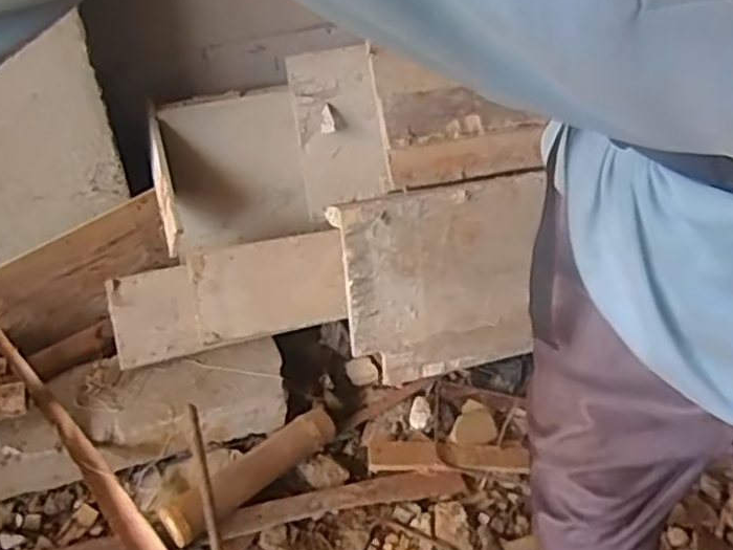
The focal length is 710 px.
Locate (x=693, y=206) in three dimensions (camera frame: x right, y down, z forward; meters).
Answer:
(0.184, -0.041, 0.431)

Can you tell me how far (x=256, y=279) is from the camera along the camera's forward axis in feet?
4.253

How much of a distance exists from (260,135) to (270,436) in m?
0.592

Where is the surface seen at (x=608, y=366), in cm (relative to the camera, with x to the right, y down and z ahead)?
(19.1, 7.0, 60.9)

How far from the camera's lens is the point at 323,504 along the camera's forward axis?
1.258 m

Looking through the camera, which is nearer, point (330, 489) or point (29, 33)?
point (29, 33)

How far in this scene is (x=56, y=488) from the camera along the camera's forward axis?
1260mm

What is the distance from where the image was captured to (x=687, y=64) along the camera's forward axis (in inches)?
9.81

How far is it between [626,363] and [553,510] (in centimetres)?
20.0

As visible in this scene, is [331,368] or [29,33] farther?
[331,368]

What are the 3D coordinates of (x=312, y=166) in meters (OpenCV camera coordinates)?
(-0.115, -0.226, 1.430)

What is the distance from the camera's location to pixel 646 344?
0.530 meters

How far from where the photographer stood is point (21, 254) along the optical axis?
4.099 ft

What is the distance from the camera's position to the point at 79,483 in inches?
50.20

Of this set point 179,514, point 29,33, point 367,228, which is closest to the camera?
point 29,33

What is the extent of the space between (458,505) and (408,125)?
693 mm

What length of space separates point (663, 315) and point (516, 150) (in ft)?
3.162

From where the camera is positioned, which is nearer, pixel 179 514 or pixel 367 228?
pixel 179 514

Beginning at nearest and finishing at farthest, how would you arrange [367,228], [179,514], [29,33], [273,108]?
1. [29,33]
2. [179,514]
3. [367,228]
4. [273,108]

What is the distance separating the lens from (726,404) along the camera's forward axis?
0.508 m

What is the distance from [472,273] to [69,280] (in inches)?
30.66

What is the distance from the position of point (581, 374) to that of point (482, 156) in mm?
852

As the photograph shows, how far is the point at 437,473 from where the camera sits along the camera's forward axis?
131.9 centimetres
